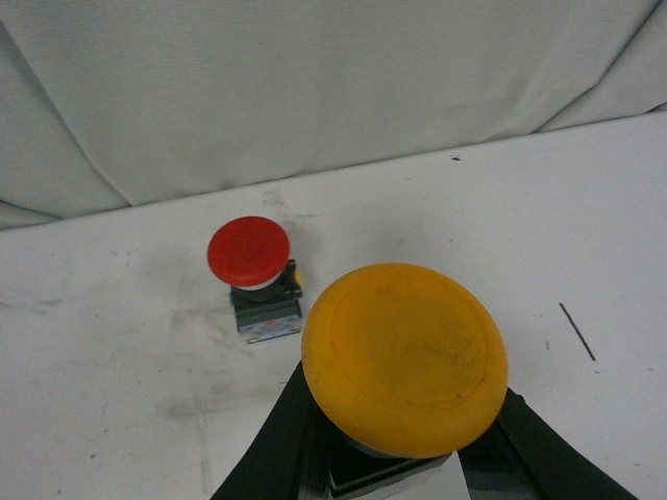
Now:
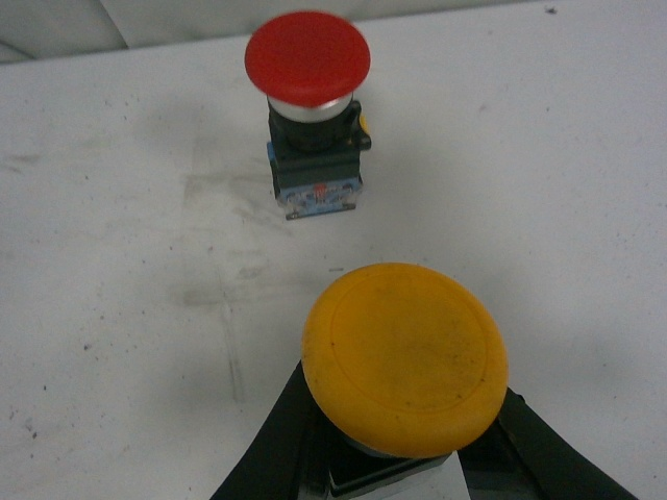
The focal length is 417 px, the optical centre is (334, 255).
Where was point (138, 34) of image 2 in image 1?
[138, 197]
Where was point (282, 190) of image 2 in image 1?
[242, 326]
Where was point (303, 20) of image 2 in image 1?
[245, 223]
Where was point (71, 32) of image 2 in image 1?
[89, 203]
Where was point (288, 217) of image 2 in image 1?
[248, 341]
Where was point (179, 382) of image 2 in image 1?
[163, 481]
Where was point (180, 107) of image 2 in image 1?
[169, 254]
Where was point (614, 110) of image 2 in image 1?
[502, 239]
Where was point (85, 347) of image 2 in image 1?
[92, 456]
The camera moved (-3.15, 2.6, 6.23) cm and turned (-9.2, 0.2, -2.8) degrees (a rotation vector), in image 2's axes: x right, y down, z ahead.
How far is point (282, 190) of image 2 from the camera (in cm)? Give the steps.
Match in image 1: (242, 326)
Lens distortion: small
With the camera's turn undone = (242, 326) rotated by (9.2, -0.2, 2.8) degrees = (240, 254)
Shift in y = 254 − 190 = 64 px
Pixels from centre = 254 − 255 = -1 px
Depth = (focal length × move down − pixels from centre × move ahead) / shift = (417 × 2.6 − (-1) × 6.23) / 64 = (1084.2 − (-6.23)) / 64 = 1090.43 / 64 = 17.0 cm
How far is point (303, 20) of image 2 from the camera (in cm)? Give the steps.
Match in image 1: (245, 223)
Lens distortion: small
With the camera's turn undone = (245, 223) rotated by (9.2, -0.2, 2.8) degrees = (244, 150)
Shift in y = 150 − 20 = 130 px
Pixels from centre = 150 − 255 = -105 px
Depth = (focal length × move down − pixels from centre × move ahead) / shift = (417 × 2.6 − (-105) × 6.23) / 130 = (1084.2 − (-654.15)) / 130 = 1738.35 / 130 = 13.4 cm
